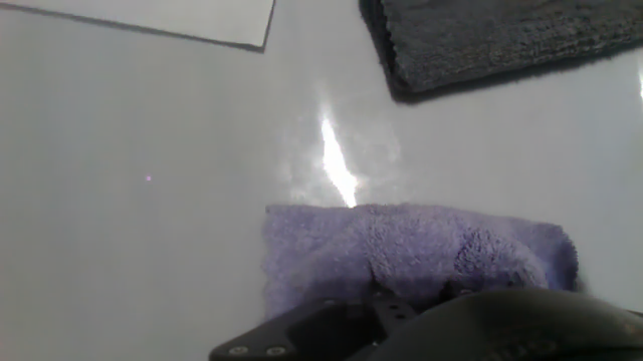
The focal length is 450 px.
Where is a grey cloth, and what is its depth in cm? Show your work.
Location: (449, 41)
Edges: (378, 46), (622, 46)
Size in pixels = 622 − 378 = 244 px
True size ≈ 12.5 cm
Distance = focal length × true size / size in pixels = 450 × 12.5 / 244 = 23.1 cm
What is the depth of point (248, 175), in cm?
24.1
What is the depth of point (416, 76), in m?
0.23
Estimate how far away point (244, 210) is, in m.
0.24
